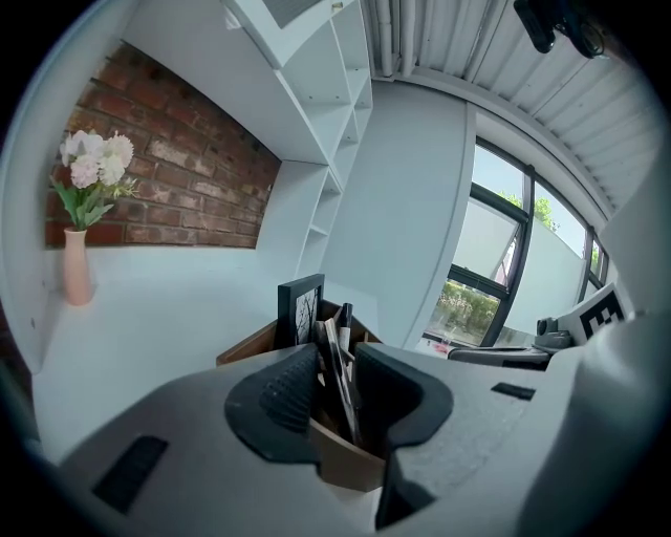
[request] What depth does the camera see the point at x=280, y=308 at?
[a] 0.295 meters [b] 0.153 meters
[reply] b
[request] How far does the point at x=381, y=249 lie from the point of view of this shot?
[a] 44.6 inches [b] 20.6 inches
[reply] a
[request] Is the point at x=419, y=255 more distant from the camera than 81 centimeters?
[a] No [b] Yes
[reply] b
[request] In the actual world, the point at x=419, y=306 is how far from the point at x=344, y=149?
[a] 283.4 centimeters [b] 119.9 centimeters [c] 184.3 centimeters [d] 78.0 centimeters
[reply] b
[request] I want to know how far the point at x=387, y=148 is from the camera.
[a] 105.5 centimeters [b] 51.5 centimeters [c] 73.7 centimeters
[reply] a
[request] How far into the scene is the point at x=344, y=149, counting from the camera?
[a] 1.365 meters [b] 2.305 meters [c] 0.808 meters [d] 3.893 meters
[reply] c
